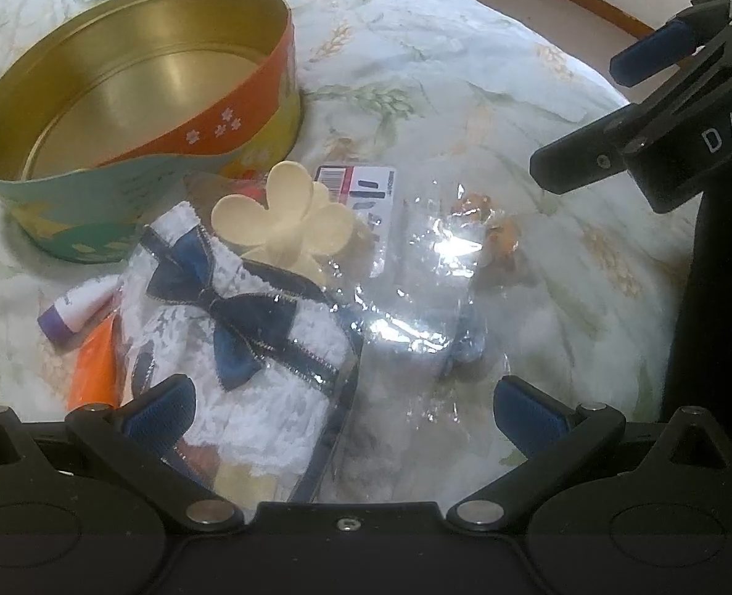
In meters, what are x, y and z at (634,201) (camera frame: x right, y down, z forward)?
(0.195, -0.066, 0.288)

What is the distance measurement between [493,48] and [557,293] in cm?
26.6

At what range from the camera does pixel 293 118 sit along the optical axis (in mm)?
315

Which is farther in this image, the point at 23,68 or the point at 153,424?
the point at 23,68

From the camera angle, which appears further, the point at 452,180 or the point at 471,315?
the point at 452,180

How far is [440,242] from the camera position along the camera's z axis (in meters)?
0.273

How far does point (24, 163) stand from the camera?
0.317m

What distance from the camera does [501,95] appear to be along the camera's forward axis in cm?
34.5

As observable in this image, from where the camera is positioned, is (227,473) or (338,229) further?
(338,229)

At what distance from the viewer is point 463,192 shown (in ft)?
0.958

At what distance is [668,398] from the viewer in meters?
0.221

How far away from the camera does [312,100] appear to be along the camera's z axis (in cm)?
34.6

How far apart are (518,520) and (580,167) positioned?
0.402 ft

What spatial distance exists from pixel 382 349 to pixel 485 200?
0.402ft

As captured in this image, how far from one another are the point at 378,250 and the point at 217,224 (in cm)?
8.4

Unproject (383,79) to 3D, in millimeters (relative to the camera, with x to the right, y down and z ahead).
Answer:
(16, -182, 356)

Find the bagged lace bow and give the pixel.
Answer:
(239,323)

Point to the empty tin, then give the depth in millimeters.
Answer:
(59,211), 231 millimeters

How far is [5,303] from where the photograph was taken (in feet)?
0.824
